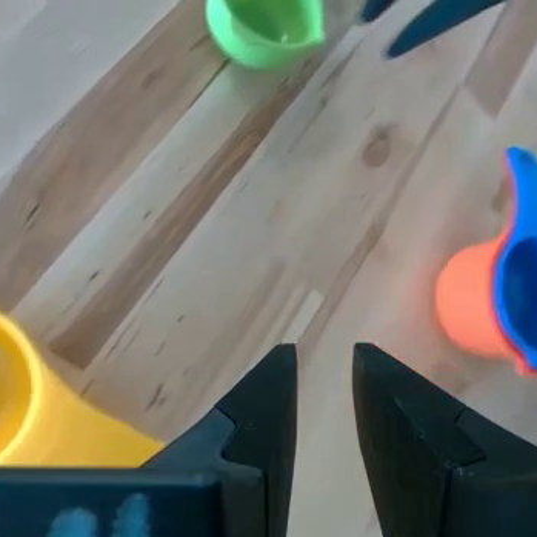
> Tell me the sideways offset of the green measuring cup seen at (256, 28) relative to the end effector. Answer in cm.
left 2.9
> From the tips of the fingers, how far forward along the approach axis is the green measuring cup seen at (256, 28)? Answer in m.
0.248
